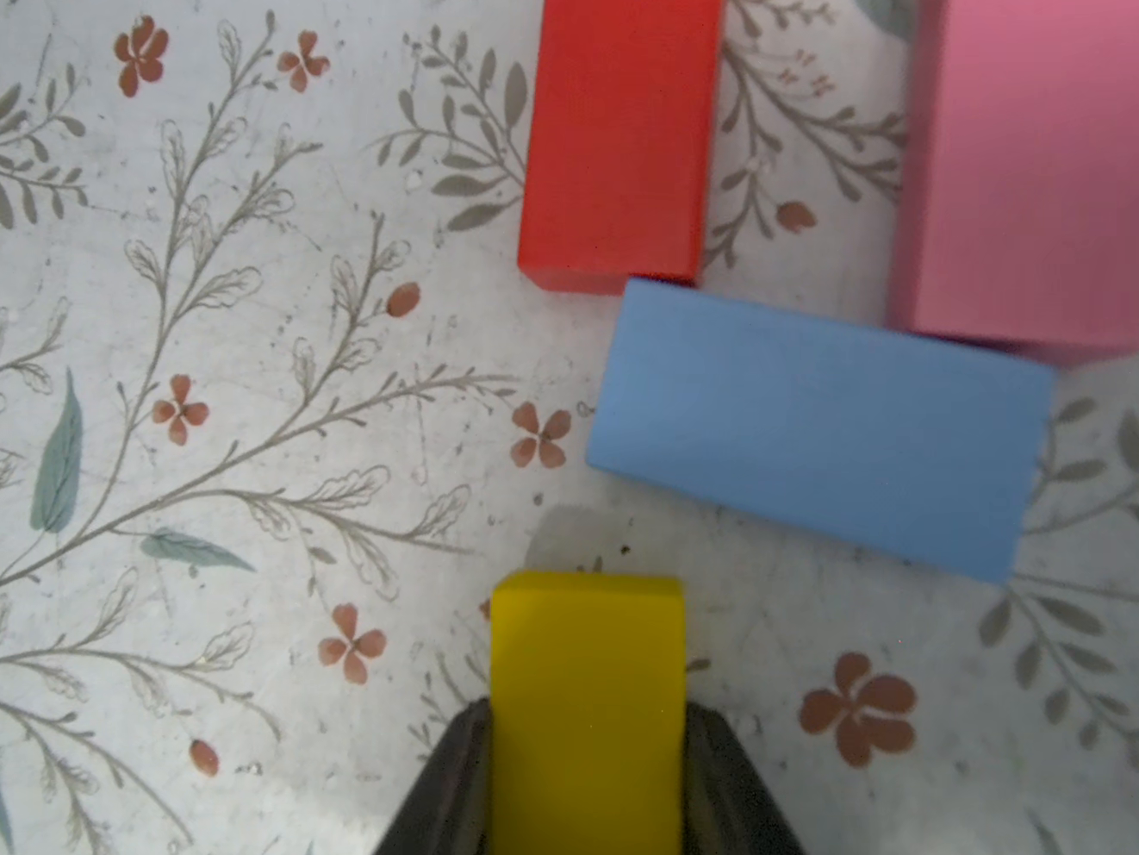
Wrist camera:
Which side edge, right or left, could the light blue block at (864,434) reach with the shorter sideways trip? right
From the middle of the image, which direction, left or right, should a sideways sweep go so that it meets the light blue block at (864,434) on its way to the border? right
